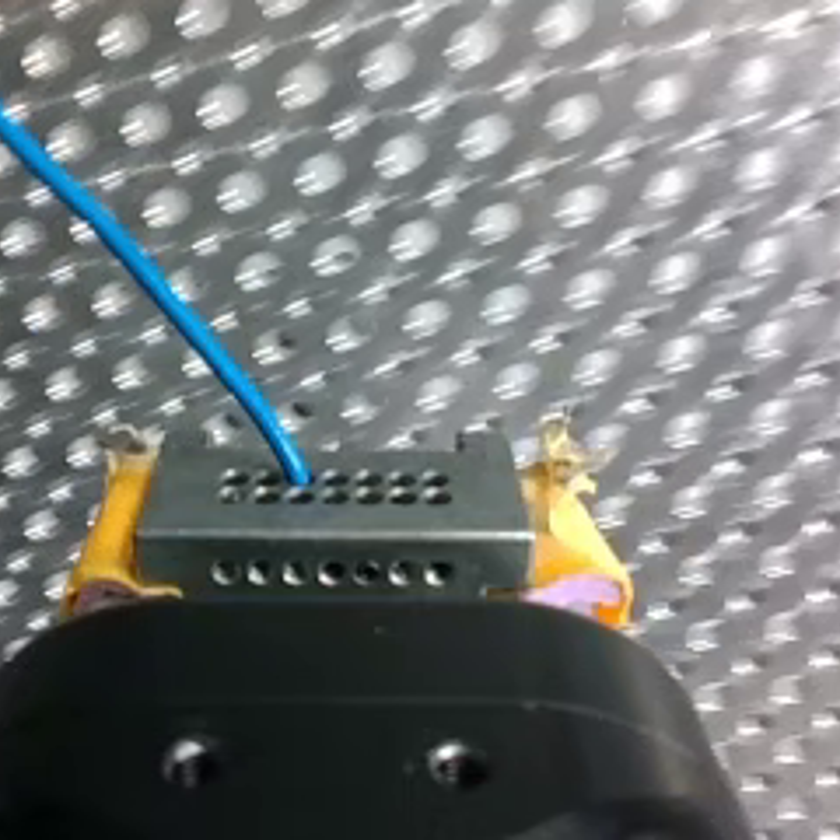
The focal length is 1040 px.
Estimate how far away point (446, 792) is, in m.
0.07
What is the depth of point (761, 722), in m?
0.30
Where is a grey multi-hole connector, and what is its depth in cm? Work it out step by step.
Pixel: (407, 519)
Endpoints: (145, 516), (526, 516)
Span in the image = 526 − 145 = 381 px
Actual span ≈ 4.2 cm
Distance = focal length × actual span / span in the image = 1040 × 4.2 / 381 = 11.5 cm
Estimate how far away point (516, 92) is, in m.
0.24
